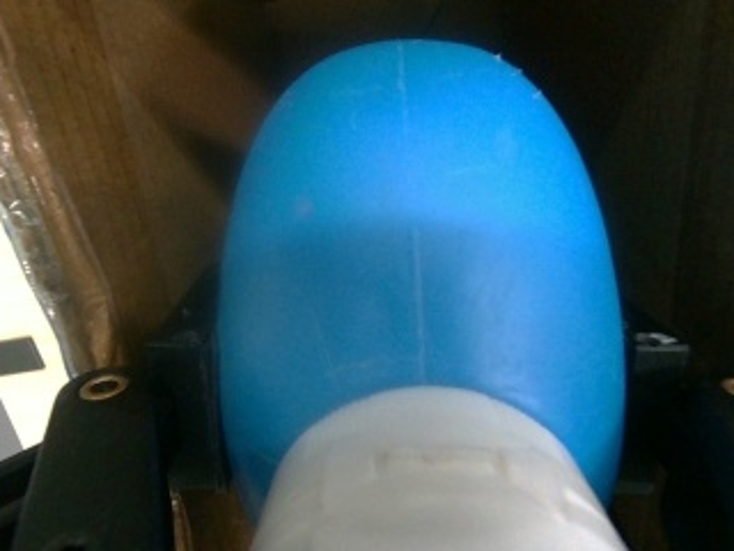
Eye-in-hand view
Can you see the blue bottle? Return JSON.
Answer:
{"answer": true}
